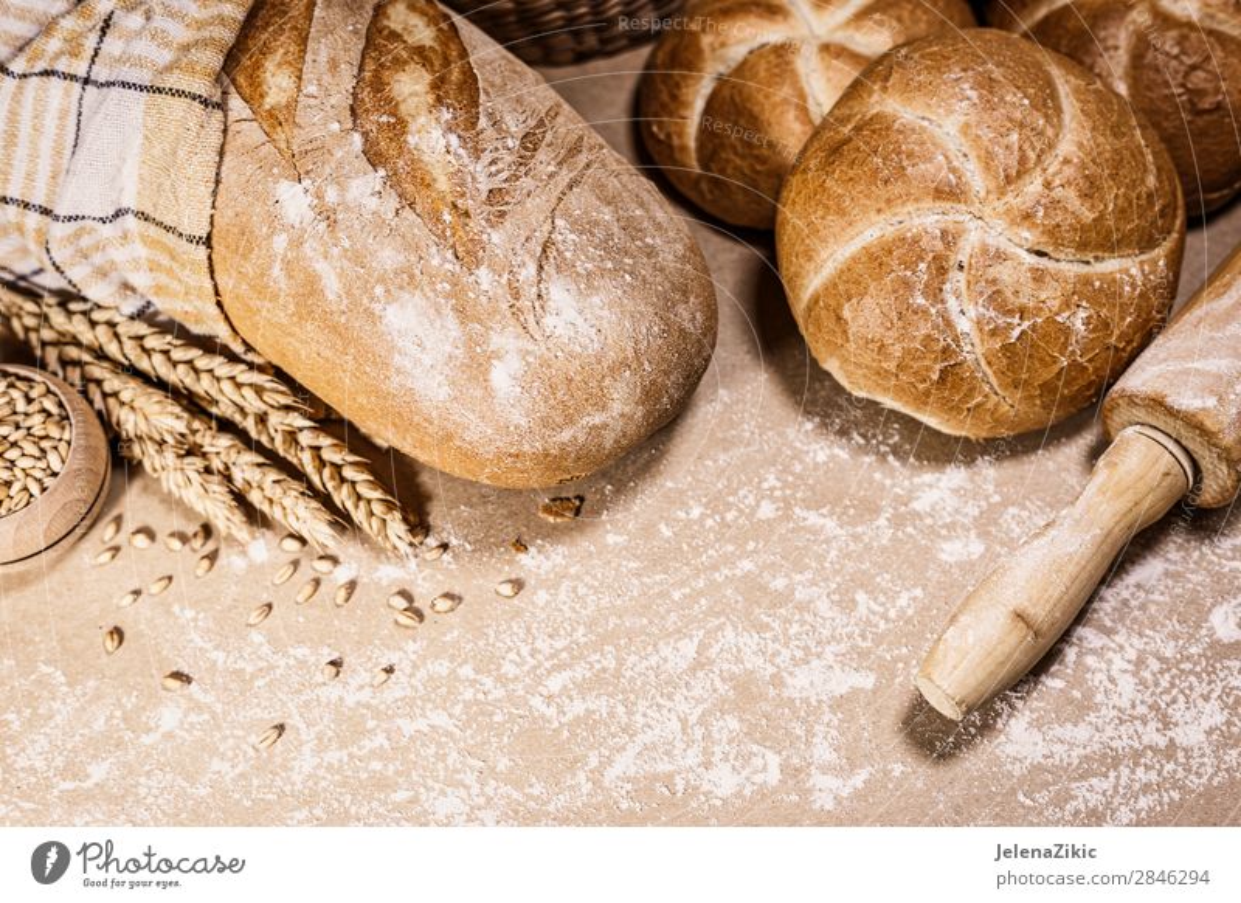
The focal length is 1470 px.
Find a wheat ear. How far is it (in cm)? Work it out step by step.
Position in the image: (245, 411)
Edge pixels: (28, 300), (425, 532)
Size in the image = √((425 - 28)² + (532 - 300)²) = 460 px
Real size ≈ 12.3 cm
Distance from the camera = focal length × real size / size in the image = 1470 × 12.3 / 460 = 39.3 cm
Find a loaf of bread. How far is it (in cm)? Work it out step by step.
Position in the image: (981, 235)
Edge pixels: (782, 275), (1179, 191)
Size in the image = √((1179 - 782)² + (275 - 191)²) = 406 px
Real size ≈ 10.1 cm
Distance from the camera = focal length × real size / size in the image = 1470 × 10.1 / 406 = 36.6 cm
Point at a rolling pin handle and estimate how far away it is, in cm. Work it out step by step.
Position in the image: (1054, 573)
Edge pixels: (933, 703), (1175, 442)
Size in the image = √((1175 - 933)² + (703 - 442)²) = 356 px
Real size ≈ 8.6 cm
Distance from the camera = focal length × real size / size in the image = 1470 × 8.6 / 356 = 35.5 cm
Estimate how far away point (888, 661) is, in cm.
38.8
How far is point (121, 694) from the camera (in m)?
0.390
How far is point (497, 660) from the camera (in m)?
0.392
